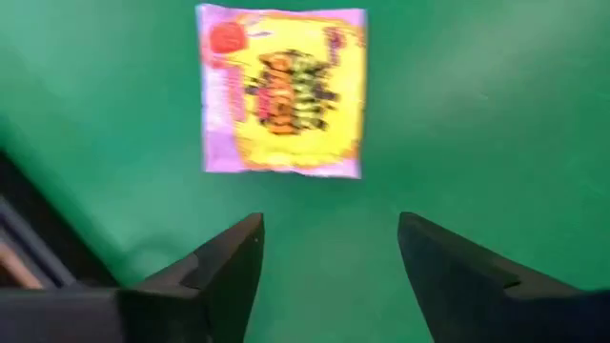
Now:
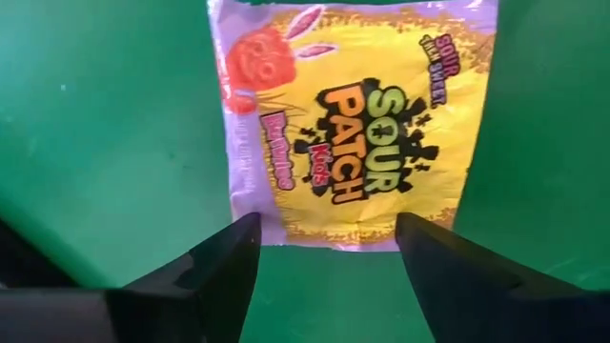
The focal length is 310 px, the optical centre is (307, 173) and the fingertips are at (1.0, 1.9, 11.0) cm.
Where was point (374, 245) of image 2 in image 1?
[309, 170]
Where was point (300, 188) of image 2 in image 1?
[251, 120]
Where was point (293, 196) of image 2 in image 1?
[246, 127]
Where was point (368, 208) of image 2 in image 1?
[300, 141]
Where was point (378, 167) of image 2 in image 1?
[302, 107]
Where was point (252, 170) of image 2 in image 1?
[219, 105]
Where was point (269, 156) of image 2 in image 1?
[230, 96]
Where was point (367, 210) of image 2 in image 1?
[299, 143]
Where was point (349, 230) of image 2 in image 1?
[289, 159]
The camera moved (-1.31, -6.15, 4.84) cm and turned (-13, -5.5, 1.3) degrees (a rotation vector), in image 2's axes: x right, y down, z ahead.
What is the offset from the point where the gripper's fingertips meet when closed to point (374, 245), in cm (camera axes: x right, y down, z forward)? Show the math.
Same point in image 1: (309, 170)
Lens distortion: small
Without the rotation = (309, 170) rotated by (13, 5.5, -1.3) degrees = (339, 98)
Disparity in y = 98 − 245 = -147 px
Pixels from centre = 98 − 173 = -75 px
Depth = (focal length × move down − pixels from centre × move ahead) ÷ disparity = (310 × (-6.15) − (-75) × 4.84) ÷ (-147) = (-1906.5 − (-363)) ÷ (-147) = -1543.5 ÷ (-147) = 10.5 cm
Right of the camera = (x − centre x) × depth ÷ focal length = (374 − 307) × 10.5 ÷ 310 = 2.3 cm
Down from the camera = (y − centre y) × depth ÷ focal length = (245 − 173) × 10.5 ÷ 310 = 2.4 cm
From the fingertips = (right, down, depth) − fingertips = (2.3, 2.4, 10.5) − (1.0, 1.9, 11.0) = (1.3, 0.5, -0.5) cm
Between the fingers? yes
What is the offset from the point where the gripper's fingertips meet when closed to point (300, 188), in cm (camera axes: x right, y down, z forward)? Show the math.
Same point in image 1: (251, 120)
Lens distortion: small
Without the rotation = (251, 120) rotated by (13, 5.5, -1.3) degrees = (277, 46)
Disparity in y = 46 − 188 = -142 px
Pixels from centre = 46 − 173 = -127 px
Depth = (focal length × move down − pixels from centre × move ahead) ÷ disparity = (310 × (-6.15) − (-127) × 4.84) ÷ (-142) = (-1906.5 − (-614.68)) ÷ (-142) = -1291.82 ÷ (-142) = 9.1 cm
Right of the camera = (x − centre x) × depth ÷ focal length = (300 − 307) × 9.1 ÷ 310 = -0.2 cm
Down from the camera = (y − centre y) × depth ÷ focal length = (188 − 173) × 9.1 ÷ 310 = 0.4 cm
From the fingertips = (right, down, depth) − fingertips = (-0.2, 0.4, 9.1) − (1.0, 1.9, 11.0) = (-1.2, -1.5, -1.9) cm
Between the fingers? no
